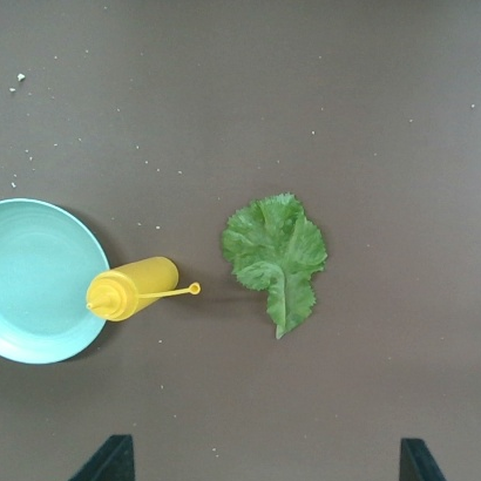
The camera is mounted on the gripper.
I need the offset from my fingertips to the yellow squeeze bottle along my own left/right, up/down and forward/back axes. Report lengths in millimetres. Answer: Left by 150 millimeters, then up by 23 millimeters, then forward by 249 millimeters
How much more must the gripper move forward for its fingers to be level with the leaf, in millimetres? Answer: 383 millimeters
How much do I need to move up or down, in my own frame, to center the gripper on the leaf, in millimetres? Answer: Up by 59 millimeters
